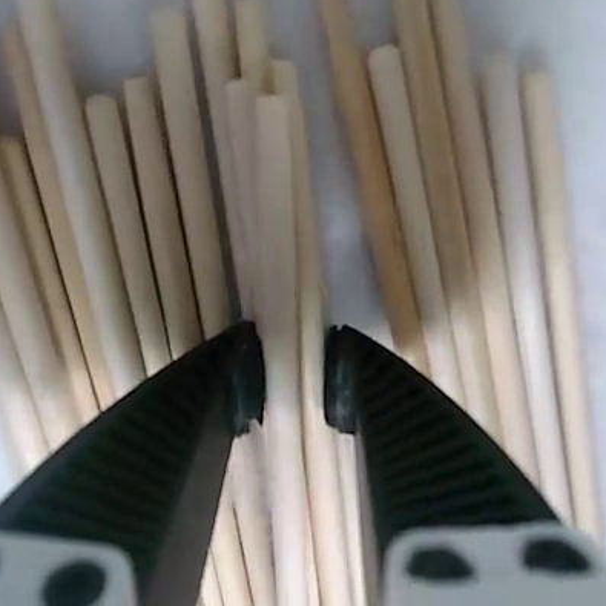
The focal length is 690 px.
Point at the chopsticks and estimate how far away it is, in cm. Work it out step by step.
Location: (177, 144)
Opposite edges: (165, 8), (220, 330)
Apparent size = √((220 − 165)² + (330 − 8)²) = 327 px
Physical size ≈ 5.8 cm
Distance = focal length × physical size ÷ apparent size = 690 × 5.8 ÷ 327 = 12.2 cm
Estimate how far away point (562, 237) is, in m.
0.14
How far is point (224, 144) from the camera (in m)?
0.12
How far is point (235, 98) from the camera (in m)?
0.12
